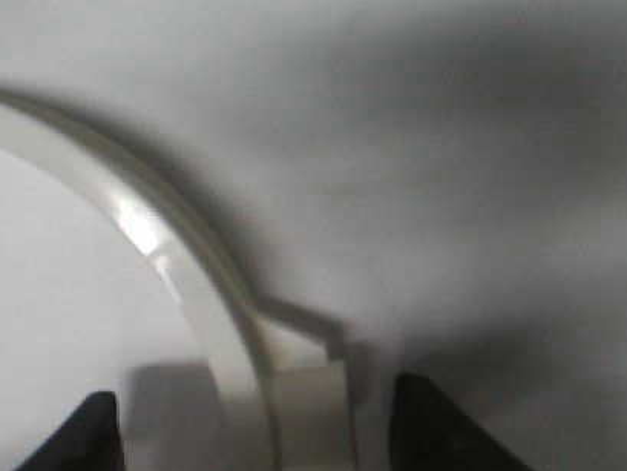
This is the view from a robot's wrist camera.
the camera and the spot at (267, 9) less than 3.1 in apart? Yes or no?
No
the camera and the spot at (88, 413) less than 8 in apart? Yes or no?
Yes
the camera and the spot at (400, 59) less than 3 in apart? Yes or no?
No
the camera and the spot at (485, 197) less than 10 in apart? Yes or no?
Yes
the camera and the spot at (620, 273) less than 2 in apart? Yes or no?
No
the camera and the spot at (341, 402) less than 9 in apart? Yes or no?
Yes
